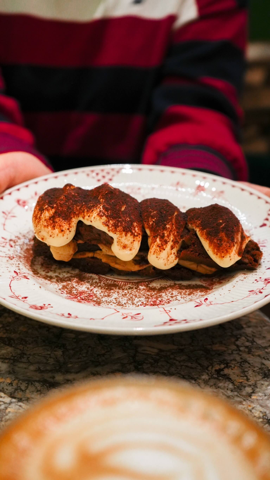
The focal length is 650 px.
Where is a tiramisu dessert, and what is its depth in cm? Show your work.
Pixel: (138, 235)
Opposite edges: (32, 220), (261, 252)
Span in the image = √((261 − 32)² + (252 − 220)²) = 231 px
Actual span ≈ 16.5 cm
Depth = focal length × actual span ÷ span in the image = 650 × 16.5 ÷ 231 = 46.4 cm
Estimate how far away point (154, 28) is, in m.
0.656
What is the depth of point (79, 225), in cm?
46.9
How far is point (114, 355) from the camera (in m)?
0.422
